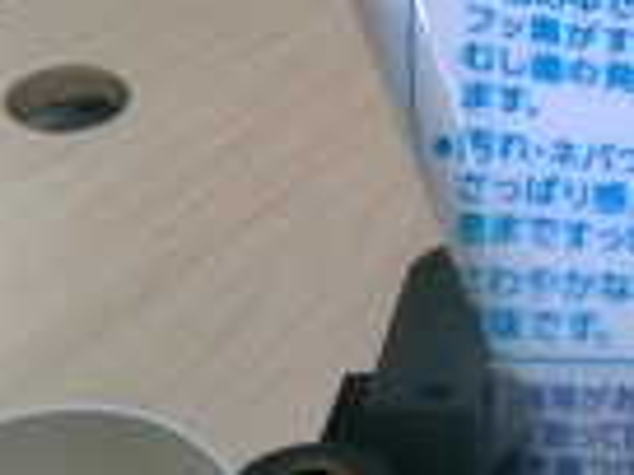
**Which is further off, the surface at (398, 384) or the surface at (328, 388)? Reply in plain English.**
When the surface at (398, 384) and the surface at (328, 388) are compared by camera distance, the farther is the surface at (328, 388).

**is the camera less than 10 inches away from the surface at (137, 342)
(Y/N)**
N.

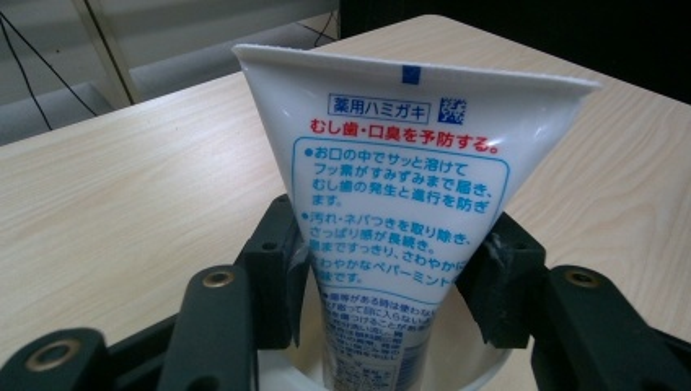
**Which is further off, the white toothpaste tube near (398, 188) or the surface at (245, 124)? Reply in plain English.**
When the white toothpaste tube near (398, 188) and the surface at (245, 124) are compared by camera distance, the farther is the surface at (245, 124).

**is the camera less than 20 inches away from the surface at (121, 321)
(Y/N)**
Y.

